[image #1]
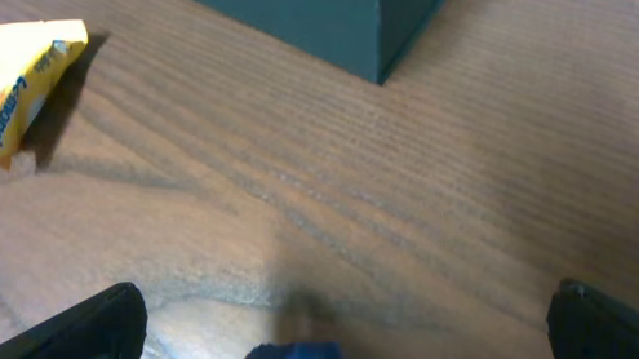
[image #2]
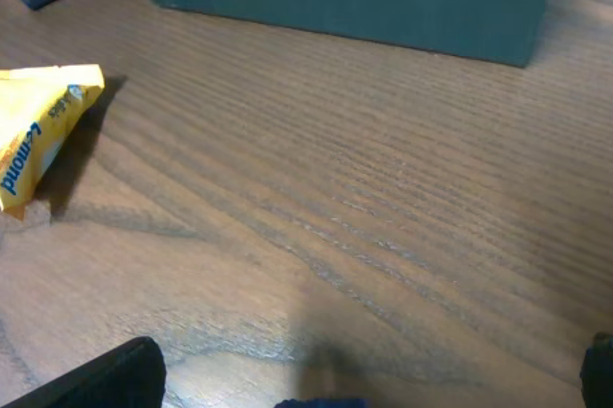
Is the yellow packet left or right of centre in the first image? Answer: Left
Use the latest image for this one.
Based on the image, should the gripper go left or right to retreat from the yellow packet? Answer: Right
